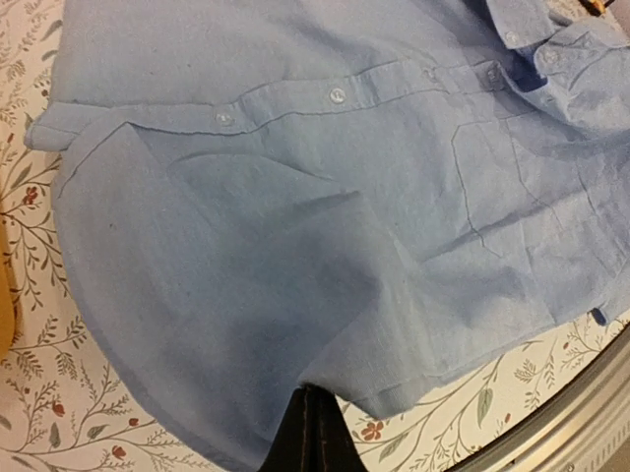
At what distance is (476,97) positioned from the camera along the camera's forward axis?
258mm

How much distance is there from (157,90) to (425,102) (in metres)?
0.204

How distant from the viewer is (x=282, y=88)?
22.3 cm

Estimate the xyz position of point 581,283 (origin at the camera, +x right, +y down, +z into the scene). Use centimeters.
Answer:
(23.5, 4.6, 22.5)

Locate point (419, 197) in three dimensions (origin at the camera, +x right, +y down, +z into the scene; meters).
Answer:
(0.079, -0.025, 0.236)

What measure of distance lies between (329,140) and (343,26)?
10.3cm

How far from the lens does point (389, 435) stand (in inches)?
8.00

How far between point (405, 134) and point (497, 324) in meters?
0.160

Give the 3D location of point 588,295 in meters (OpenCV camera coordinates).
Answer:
(0.244, 0.057, 0.223)

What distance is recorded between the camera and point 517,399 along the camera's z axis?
8.62 inches

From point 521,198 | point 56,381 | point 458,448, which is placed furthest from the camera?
point 521,198

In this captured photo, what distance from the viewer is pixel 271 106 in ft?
0.722

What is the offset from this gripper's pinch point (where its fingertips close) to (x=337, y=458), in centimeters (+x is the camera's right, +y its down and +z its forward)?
(0.5, -0.5, -3.5)

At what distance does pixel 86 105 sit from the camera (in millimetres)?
203

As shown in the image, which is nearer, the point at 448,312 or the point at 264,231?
the point at 264,231

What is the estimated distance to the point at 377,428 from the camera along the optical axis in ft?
0.666

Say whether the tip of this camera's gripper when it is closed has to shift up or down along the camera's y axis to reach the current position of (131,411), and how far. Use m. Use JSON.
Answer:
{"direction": "down", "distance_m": 0.071}

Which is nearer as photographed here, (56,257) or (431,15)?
(56,257)

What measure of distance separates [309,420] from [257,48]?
0.786 feet

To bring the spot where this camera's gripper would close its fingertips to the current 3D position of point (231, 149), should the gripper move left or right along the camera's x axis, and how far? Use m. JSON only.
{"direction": "left", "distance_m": 0.054}

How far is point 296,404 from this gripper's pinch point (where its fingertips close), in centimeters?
1.6

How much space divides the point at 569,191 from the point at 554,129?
0.215ft

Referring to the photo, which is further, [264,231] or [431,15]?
[431,15]

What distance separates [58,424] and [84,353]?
69 mm

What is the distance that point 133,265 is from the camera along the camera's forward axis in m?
0.167

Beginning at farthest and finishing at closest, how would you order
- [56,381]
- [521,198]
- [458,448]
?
[521,198] → [458,448] → [56,381]

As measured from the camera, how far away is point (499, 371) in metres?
0.221
